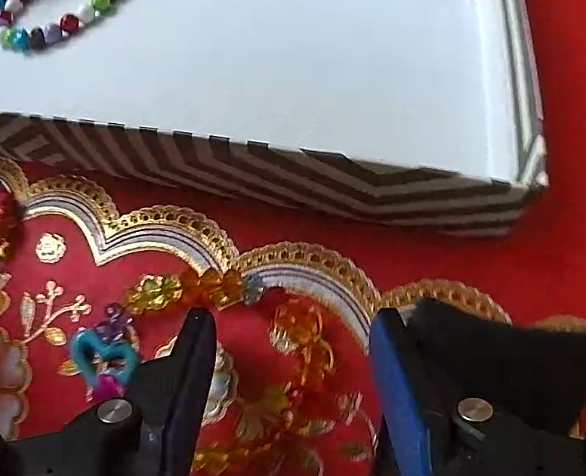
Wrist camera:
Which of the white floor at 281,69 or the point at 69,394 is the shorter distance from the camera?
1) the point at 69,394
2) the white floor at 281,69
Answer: 1
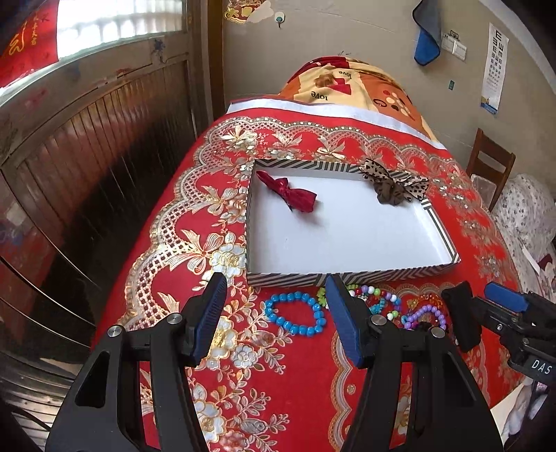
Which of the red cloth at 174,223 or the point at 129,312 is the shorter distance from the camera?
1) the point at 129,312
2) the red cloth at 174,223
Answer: 1
